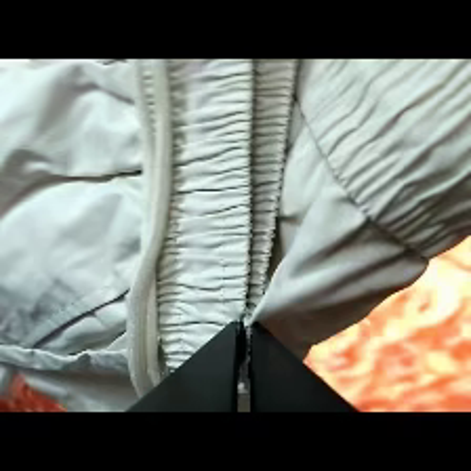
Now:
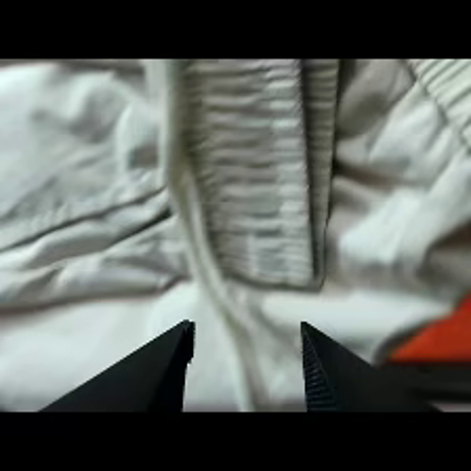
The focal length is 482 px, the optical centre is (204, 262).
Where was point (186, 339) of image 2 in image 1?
on the gripper
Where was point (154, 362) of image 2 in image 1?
on the gripper
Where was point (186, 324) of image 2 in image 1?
on the gripper
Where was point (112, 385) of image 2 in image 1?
on the gripper
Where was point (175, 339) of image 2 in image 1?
on the gripper
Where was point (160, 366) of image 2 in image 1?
on the gripper
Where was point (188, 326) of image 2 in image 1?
on the gripper
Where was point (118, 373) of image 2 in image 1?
on the gripper
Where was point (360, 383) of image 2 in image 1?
on the gripper
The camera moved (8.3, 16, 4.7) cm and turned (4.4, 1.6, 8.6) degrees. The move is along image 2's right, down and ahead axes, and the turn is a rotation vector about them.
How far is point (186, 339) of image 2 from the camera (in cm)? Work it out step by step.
Same point in image 1: it moves with the camera, so can't triangulate
Estimated depth: about 15.2 cm
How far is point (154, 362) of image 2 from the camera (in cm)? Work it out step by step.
Same point in image 1: it moves with the camera, so can't triangulate
Estimated depth: about 12.9 cm
